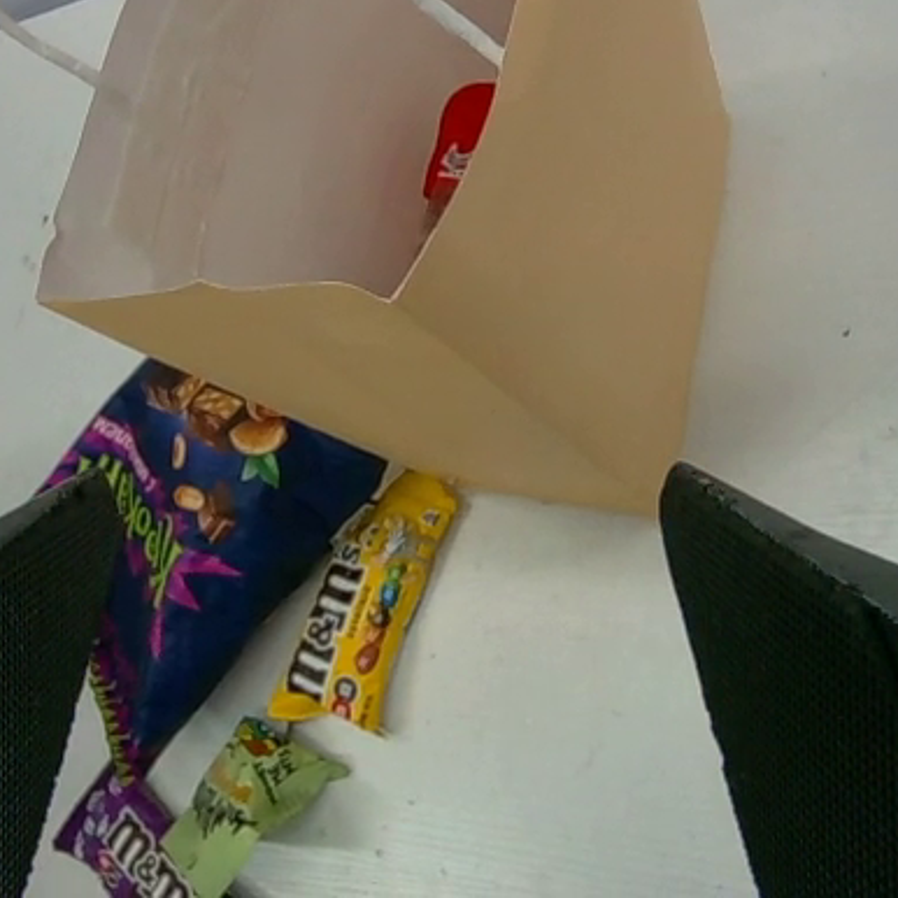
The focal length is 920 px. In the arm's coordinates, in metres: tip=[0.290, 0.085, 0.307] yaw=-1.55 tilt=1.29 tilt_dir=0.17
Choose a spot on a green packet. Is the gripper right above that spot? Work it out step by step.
Green packet: at (264, 780)
Spot straight below the gripper: (712, 619)
Error right in the image ≈ -0.204 m
Error up in the image ≈ -0.068 m
Image right, in the arm's axes = (cos(yaw), sin(yaw)) = (cos(-1.55), sin(-1.55)) = (0.021, -1.000)
Image up, in the arm's axes = (-sin(yaw), cos(yaw)) = (1.000, 0.021)
Move = error right · image right + error up · image up = -0.204 · (0.021, -1.000) + (-0.068) · (1.000, 0.021) = (-0.072, 0.203) m
New position = tip + move = (0.290, 0.085) + (-0.072, 0.203) = (0.218, 0.288) m
Distance to move = √((-0.072)² + 0.203²) = 0.215 m
Lined up (within 0.02 m)? 0.215 ≥ 0.02, so no
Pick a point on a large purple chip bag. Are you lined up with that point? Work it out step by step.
Large purple chip bag: at (236, 496)
Spot straight below the gripper: (712, 619)
Error right in the image ≈ -0.201 m
Error up in the image ≈ 0.059 m
Image right, in the arm's axes = (cos(yaw), sin(yaw)) = (cos(-1.55), sin(-1.55)) = (0.021, -1.000)
Image up, in the arm's axes = (-sin(yaw), cos(yaw)) = (1.000, 0.021)
Move = error right · image right + error up · image up = -0.201 · (0.021, -1.000) + 0.059 · (1.000, 0.021) = (0.055, 0.202) m
New position = tip + move = (0.290, 0.085) + (0.055, 0.202) = (0.345, 0.287) m
Distance to move = √(0.055² + 0.202²) = 0.209 m
Lined up (within 0.02 m)? 0.209 ≥ 0.02, so no
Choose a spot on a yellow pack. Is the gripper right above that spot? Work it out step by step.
Yellow pack: at (375, 573)
Spot straight below the gripper: (712, 619)
Error right in the image ≈ -0.153 m
Error up in the image ≈ 0.026 m
Image right, in the arm's axes = (cos(yaw), sin(yaw)) = (cos(-1.55), sin(-1.55)) = (0.021, -1.000)
Image up, in the arm's axes = (-sin(yaw), cos(yaw)) = (1.000, 0.021)
Move = error right · image right + error up · image up = -0.153 · (0.021, -1.000) + 0.026 · (1.000, 0.021) = (0.023, 0.154) m
New position = tip + move = (0.290, 0.085) + (0.023, 0.154) = (0.313, 0.239) m
Distance to move = √(0.023² + 0.154²) = 0.156 m
Lined up (within 0.02 m)? 0.156 ≥ 0.02, so no
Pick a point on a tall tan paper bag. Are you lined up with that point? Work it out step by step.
Tall tan paper bag: at (243, 210)
Spot straight below the gripper: (712, 619)
Error right in the image ≈ -0.105 m
Error up in the image ≈ 0.123 m
Image right, in the arm's axes = (cos(yaw), sin(yaw)) = (cos(-1.55), sin(-1.55)) = (0.021, -1.000)
Image up, in the arm's axes = (-sin(yaw), cos(yaw)) = (1.000, 0.021)
Move = error right · image right + error up · image up = -0.105 · (0.021, -1.000) + 0.123 · (1.000, 0.021) = (0.121, 0.108) m
New position = tip + move = (0.290, 0.085) + (0.121, 0.108) = (0.411, 0.193) m
Distance to move = √(0.121² + 0.108²) = 0.162 m
Lined up (within 0.02 m)? 0.162 ≥ 0.02, so no
